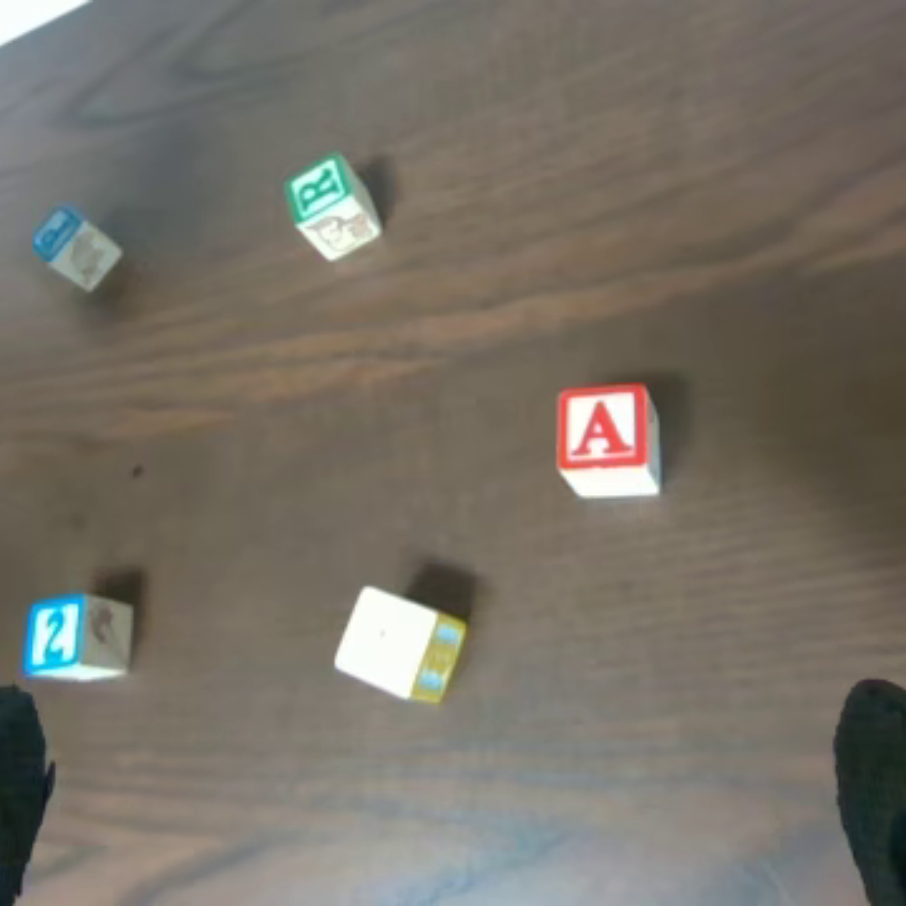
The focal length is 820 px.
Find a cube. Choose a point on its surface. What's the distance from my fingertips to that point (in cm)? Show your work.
Where the fingertips would meet: pixel (425, 749), depth ≈ 9.5 cm
Cube: pixel (403, 637), depth ≈ 27.7 cm
Ahead = object depth - fingertip depth = 27.7 - 9.5 = 18.2 cm
Right of the fingertips ≈ -0.8 cm
Down from the fingertips ≈ 2.9 cm
Total distance = sqrt(ahead^2 + right^2 + down^2) = sqrt(18.2^2 + (-0.8)^2 + 2.9^2) = 18.4 cm
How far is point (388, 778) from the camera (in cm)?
29.3
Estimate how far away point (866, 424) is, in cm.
26.9
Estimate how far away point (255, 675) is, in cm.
32.8
